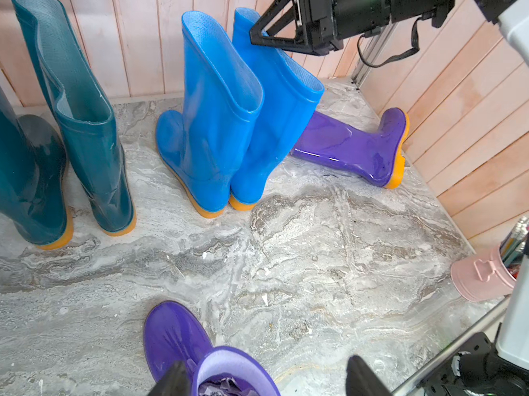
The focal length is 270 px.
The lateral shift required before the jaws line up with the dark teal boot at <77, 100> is 17.1 cm left.
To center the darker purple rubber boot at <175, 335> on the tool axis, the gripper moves 12.5 cm left and 21.0 cm down.
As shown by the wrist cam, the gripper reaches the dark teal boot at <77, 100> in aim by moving up.
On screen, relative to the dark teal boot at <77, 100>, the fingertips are lower.
